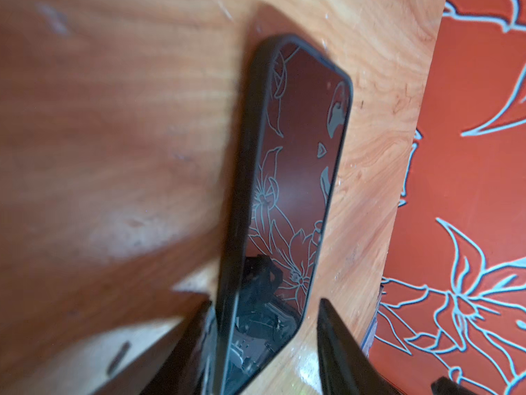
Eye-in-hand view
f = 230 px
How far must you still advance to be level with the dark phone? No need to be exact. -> Approximately 34 mm
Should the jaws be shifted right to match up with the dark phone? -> Yes
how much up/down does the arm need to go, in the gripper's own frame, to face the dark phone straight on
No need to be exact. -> 73 mm up
